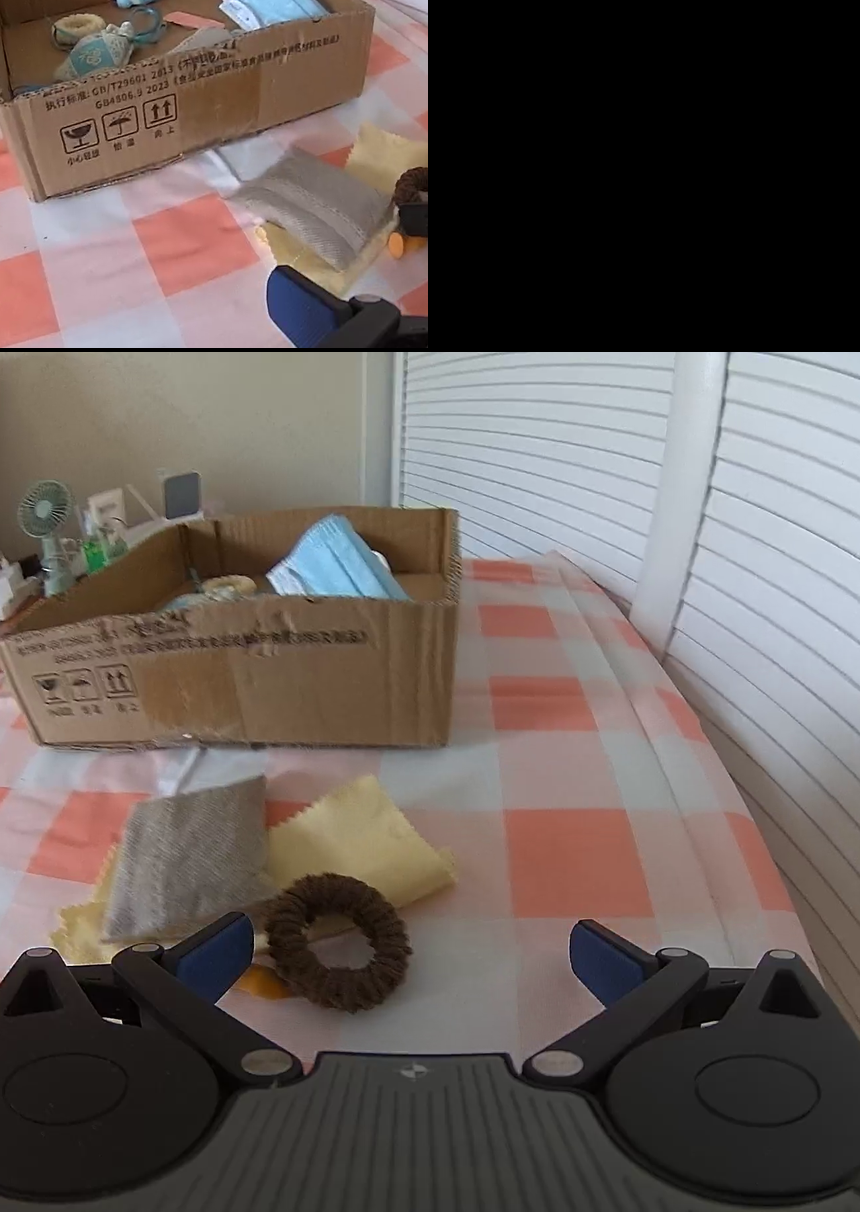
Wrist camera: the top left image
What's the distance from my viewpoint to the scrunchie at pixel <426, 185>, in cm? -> Around 26.9 cm.
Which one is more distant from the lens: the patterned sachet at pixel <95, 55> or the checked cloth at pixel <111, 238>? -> It would be the patterned sachet.
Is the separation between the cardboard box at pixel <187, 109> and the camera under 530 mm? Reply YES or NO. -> YES
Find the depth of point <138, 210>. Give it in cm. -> 28.1 cm or so.
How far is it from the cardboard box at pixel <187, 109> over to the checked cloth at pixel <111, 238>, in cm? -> About 8.7 cm, straight-line.
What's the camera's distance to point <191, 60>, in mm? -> It's roughly 260 mm from the lens.
